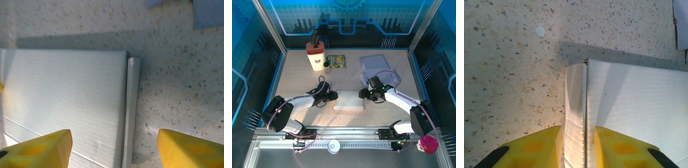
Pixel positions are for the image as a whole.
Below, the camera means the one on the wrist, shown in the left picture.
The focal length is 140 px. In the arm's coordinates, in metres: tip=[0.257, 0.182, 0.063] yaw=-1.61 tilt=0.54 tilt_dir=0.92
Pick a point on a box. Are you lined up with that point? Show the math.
Box: at (66, 91)
Where the gripper would land: (136, 113)
Gap right in the picture ≈ -0.077 m
Gap up in the picture ≈ 0.018 m
Picture right, in the arm's axes = (cos(yaw), sin(yaw)) = (cos(-1.61), sin(-1.61)) = (-0.039, -0.999)
Picture up, in the arm's axes = (-sin(yaw), cos(yaw)) = (0.999, -0.039)
Move = gap right × picture right + gap up × picture up = -0.077 × (-0.039, -0.999) + 0.018 × (0.999, -0.039) = (0.021, 0.076) m
Target = tip + move = (0.257, 0.182) + (0.021, 0.076) = (0.278, 0.258) m
Length of the move = √(0.021² + 0.076²) = 0.079 m
Lined up (within 0.02 m)? 0.079 ≥ 0.02, so no
